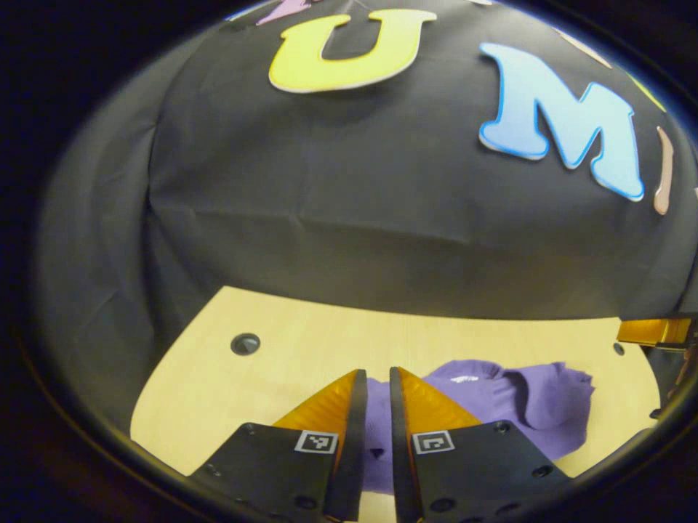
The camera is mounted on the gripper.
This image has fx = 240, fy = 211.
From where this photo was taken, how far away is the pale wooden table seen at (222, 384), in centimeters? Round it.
around 27 centimeters

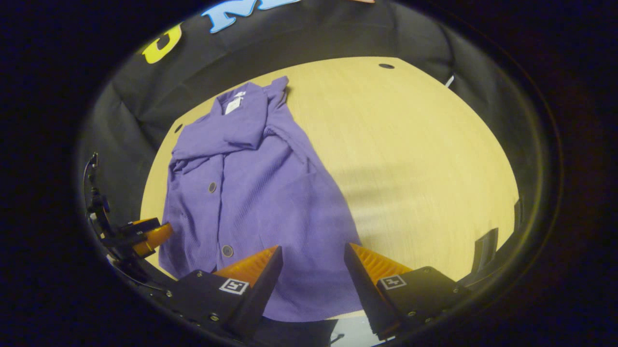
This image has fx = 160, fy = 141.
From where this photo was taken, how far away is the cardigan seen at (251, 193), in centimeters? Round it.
around 20 centimeters

